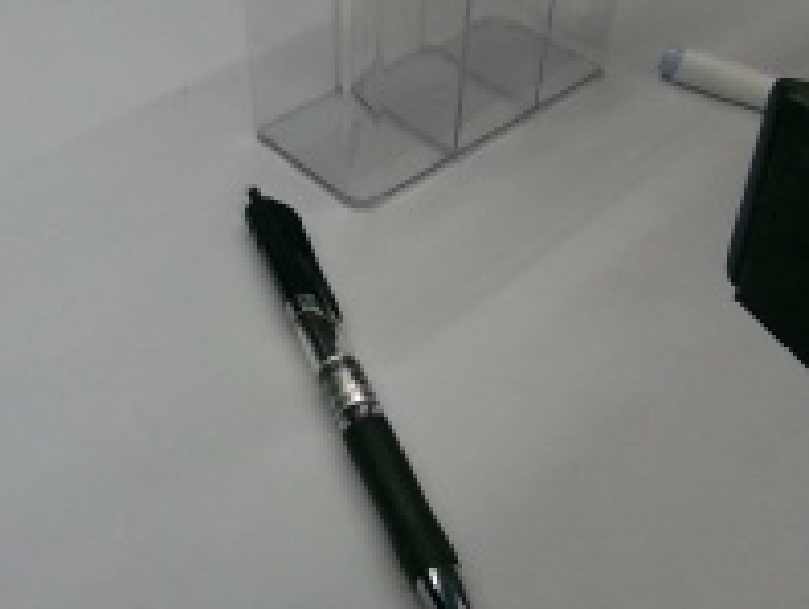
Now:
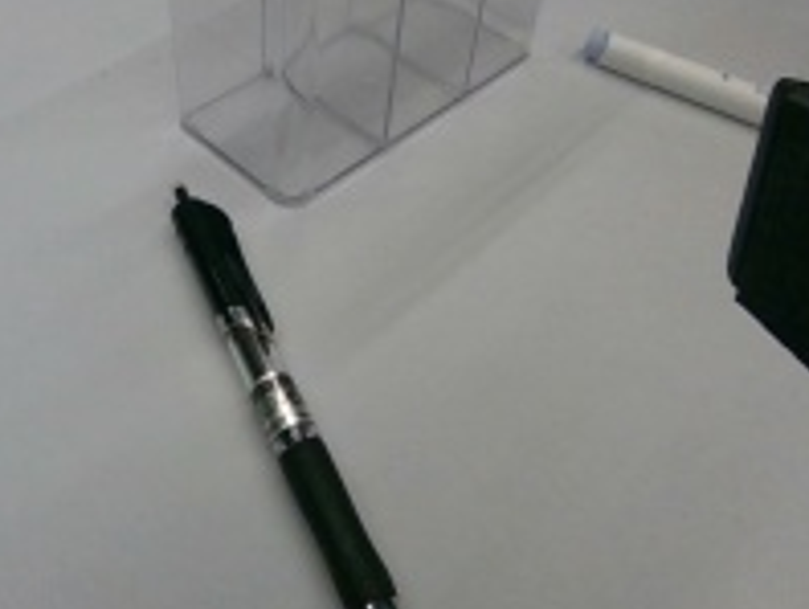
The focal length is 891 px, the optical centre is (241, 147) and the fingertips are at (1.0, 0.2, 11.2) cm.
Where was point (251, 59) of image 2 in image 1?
[324, 74]
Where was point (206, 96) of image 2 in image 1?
[282, 109]
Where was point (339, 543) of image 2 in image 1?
[401, 512]
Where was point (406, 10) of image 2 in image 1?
[473, 27]
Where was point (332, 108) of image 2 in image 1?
[403, 120]
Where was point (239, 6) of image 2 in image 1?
[311, 14]
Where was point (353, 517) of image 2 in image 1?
[415, 488]
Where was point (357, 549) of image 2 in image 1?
[418, 517]
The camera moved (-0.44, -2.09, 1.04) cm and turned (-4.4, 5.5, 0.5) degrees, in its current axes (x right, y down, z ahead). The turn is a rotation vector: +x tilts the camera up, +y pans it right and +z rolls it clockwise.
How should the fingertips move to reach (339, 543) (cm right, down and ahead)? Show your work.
Same point in image 1: (401, 512)
Lens distortion: small
Corrected for the turn = (401, 512) rotated by (4.4, -5.5, -0.5) degrees = (313, 429)
Parallax in y = 429 - 543 = -114 px
Pixels from centre = 429 - 147 = 282 px
Depth = (focal length × move down - pixels from centre × move ahead) / parallax = (891 × (-2.09) - 282 × 1.04) / (-114) = (-1862.19 - 293.28) / (-114) = -2155.47 / (-114) = 18.9 cm
Right of the camera = (x - centre x) × depth / focal length = (339 - 241) × 18.9 / 891 = 2.1 cm
Down from the camera = (y - centre y) × depth / focal length = (543 - 147) × 18.9 / 891 = 8.4 cm
Offset = (right, down, depth) - fingertips = (2.1, 8.4, 18.9) - (1.0, 0.2, 11.2) = (1.1, 8.2, 7.7) cm
Between the fingers? no
